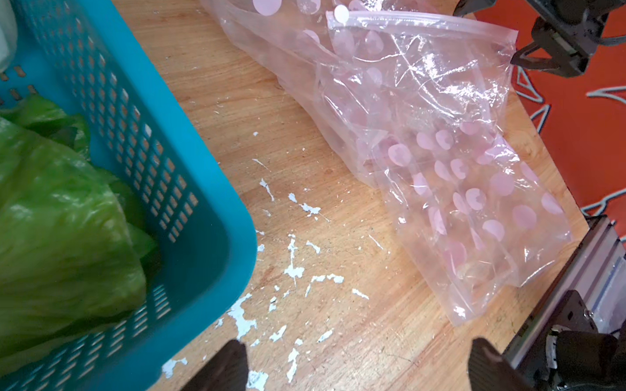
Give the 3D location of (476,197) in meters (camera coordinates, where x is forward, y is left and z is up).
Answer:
(0.365, -0.218, -0.002)

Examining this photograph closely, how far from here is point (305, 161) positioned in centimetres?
29.8

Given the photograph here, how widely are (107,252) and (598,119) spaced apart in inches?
26.41

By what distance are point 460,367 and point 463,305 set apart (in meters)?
0.058

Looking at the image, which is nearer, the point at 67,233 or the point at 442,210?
the point at 67,233

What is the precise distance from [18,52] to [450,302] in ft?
1.371

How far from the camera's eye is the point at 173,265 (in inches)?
8.73

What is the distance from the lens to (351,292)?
0.279m

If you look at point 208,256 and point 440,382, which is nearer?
point 208,256

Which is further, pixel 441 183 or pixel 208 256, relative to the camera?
pixel 441 183

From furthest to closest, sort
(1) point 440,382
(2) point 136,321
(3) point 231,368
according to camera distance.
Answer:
(1) point 440,382, (2) point 136,321, (3) point 231,368

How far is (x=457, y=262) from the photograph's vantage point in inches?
12.70

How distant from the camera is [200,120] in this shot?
0.900 feet

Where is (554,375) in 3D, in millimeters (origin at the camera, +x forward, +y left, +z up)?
(322, -290, -203)

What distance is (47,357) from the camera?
187 millimetres

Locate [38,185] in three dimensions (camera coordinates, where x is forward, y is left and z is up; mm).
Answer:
(133, 105, 4)

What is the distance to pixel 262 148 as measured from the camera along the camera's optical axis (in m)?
0.286

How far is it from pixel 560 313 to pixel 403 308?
250 mm

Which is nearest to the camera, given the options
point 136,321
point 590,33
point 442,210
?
point 136,321

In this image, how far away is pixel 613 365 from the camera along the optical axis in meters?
0.269

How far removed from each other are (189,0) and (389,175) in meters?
0.257

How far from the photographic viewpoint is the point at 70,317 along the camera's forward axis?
0.505 feet

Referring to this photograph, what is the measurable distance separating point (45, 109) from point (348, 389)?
0.894ft
